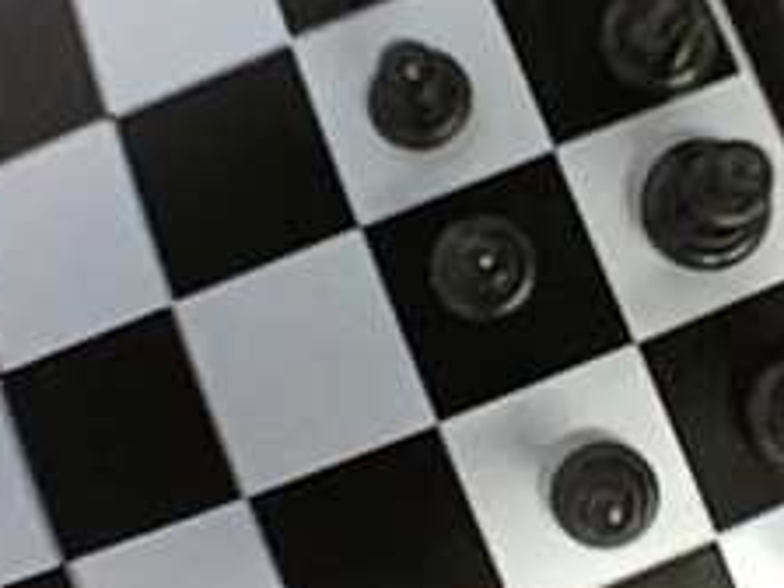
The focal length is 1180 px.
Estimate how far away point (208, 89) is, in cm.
18.0
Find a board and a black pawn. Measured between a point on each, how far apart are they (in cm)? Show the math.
Board: at (106, 453), depth ≈ 17.0 cm
Black pawn: at (705, 197), depth ≈ 16.6 cm
Gap in the image plane ≈ 9.9 cm
Depth gap = 17.0 - 16.6 = 0.4 cm
Straight-line distance = √(gap in the image plane² + depth gap²) = √(9.9² + 0.4²) = 9.9 cm
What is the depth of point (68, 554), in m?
0.17
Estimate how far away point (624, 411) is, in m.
0.17
